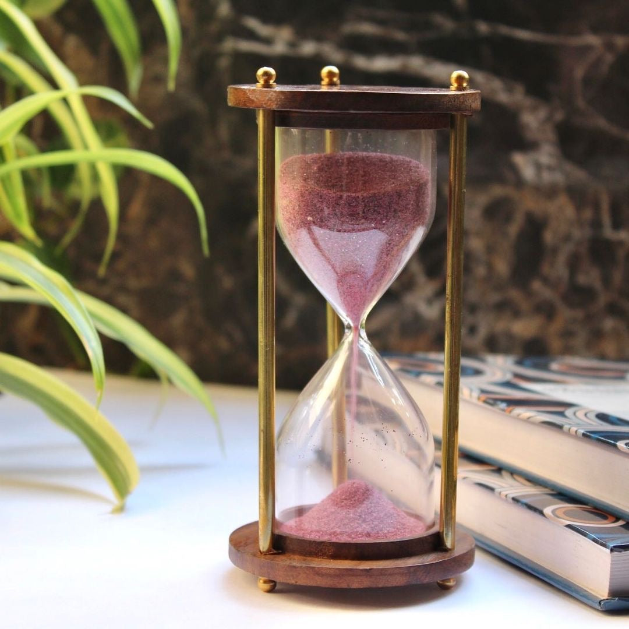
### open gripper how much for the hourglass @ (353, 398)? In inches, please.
2.5 in.

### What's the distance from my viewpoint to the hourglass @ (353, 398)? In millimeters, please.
531 mm.

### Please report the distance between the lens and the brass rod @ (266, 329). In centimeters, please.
50.9 cm.

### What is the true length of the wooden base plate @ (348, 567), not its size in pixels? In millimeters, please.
73 mm.

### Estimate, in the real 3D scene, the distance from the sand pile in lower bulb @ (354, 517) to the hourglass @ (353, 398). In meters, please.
0.038 m.

